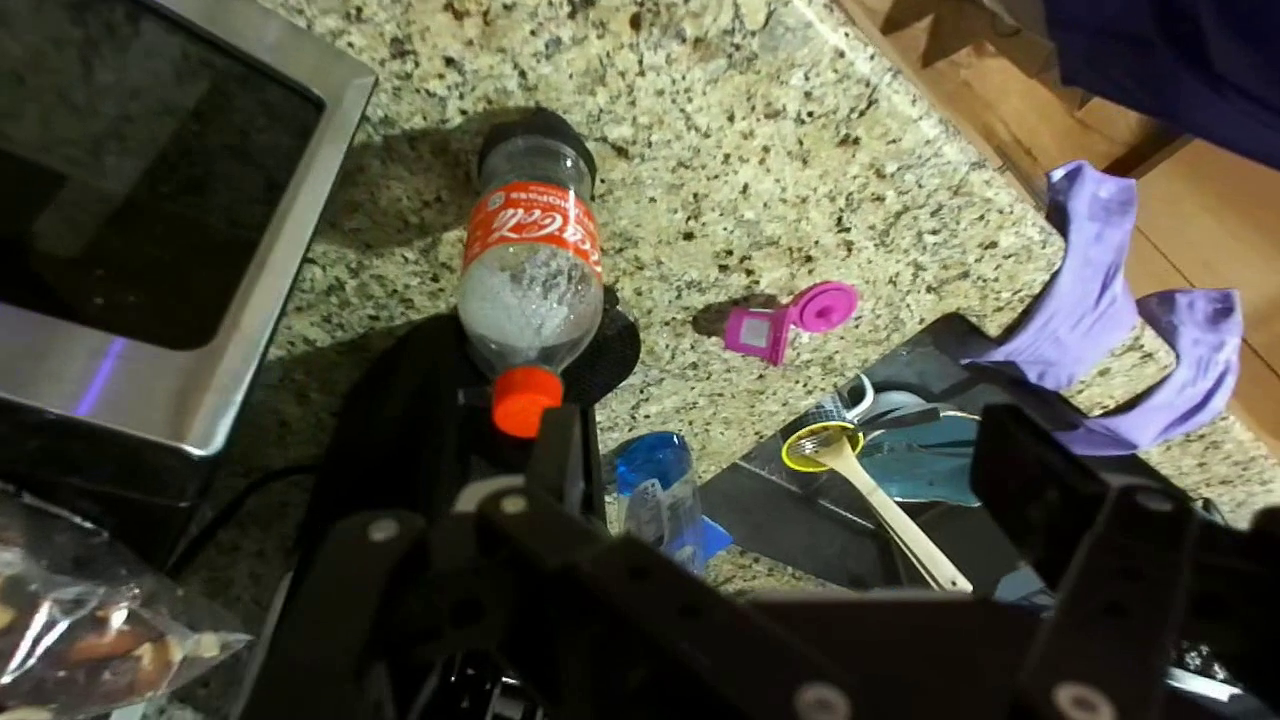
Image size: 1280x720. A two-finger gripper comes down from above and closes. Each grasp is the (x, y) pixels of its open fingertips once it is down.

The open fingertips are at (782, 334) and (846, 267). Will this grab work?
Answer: No

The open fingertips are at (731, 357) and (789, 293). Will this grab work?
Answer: Yes

